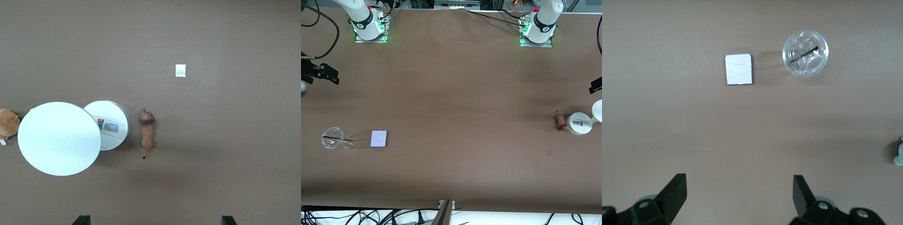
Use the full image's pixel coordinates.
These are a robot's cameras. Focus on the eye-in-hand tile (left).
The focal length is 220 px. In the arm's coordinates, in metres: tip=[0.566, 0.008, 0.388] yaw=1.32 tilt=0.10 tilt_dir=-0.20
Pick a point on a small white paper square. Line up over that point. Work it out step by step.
Small white paper square: at (181, 70)
Going straight down, the gripper lands at: (165, 132)
Error right in the picture ~ 0.040 m
Error up in the picture ~ 0.147 m
Picture right, in the arm's axes = (cos(yaw), sin(yaw)) = (cos(1.32), sin(1.32)) = (0.248, 0.969)
Picture up, in the arm's axes = (-sin(yaw), cos(yaw)) = (-0.969, 0.248)
Move = error right * picture right + error up * picture up = 0.040 * (0.248, 0.969) + 0.147 * (-0.969, 0.248) = (-0.133, 0.075) m
New position = tip + move = (0.566, 0.008) + (-0.133, 0.075) = (0.433, 0.083) m
Distance to move = sqrt((-0.133)**2 + 0.075**2) = 0.153 m
Lined up before the move (within 0.02 m)? 0.153 >= 0.02, so no
